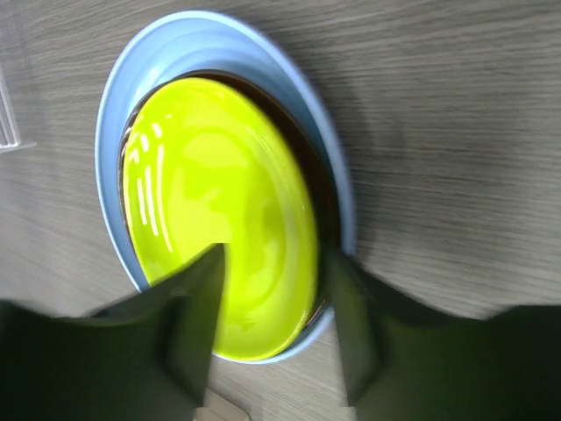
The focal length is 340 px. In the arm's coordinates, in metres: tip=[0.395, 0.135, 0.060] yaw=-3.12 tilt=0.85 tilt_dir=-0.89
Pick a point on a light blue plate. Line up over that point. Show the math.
Light blue plate: pixel (184, 41)
Where the gripper would land: (285, 246)
Offset right in the picture ≈ -0.072 m
Offset up in the picture ≈ 0.097 m
Picture right, in the arm's axes = (cos(yaw), sin(yaw)) = (cos(-3.12), sin(-3.12)) = (-1.000, -0.022)
Picture up, in the arm's axes = (-sin(yaw), cos(yaw)) = (0.022, -1.000)
Move = offset right * picture right + offset up * picture up = -0.072 * (-1.000, -0.022) + 0.097 * (0.022, -1.000) = (0.074, -0.095) m
Target = tip + move = (0.395, 0.135) + (0.074, -0.095) = (0.469, 0.040) m
Distance to move = sqrt(0.074^2 + (-0.095)^2) = 0.120 m
Lined up already (within 0.02 m)? 0.120 >= 0.02, so no
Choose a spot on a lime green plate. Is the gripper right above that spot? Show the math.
Lime green plate: pixel (211, 173)
Where the gripper would land: (285, 246)
Offset right in the picture ≈ -0.047 m
Offset up in the picture ≈ 0.029 m
Picture right, in the arm's axes = (cos(yaw), sin(yaw)) = (cos(-3.12), sin(-3.12)) = (-1.000, -0.022)
Picture up, in the arm's axes = (-sin(yaw), cos(yaw)) = (0.022, -1.000)
Move = offset right * picture right + offset up * picture up = -0.047 * (-1.000, -0.022) + 0.029 * (0.022, -1.000) = (0.048, -0.028) m
Target = tip + move = (0.395, 0.135) + (0.048, -0.028) = (0.443, 0.107) m
Distance to move = sqrt(0.048^2 + (-0.028)^2) = 0.056 m
Lined up (within 0.02 m)? 0.056 >= 0.02, so no
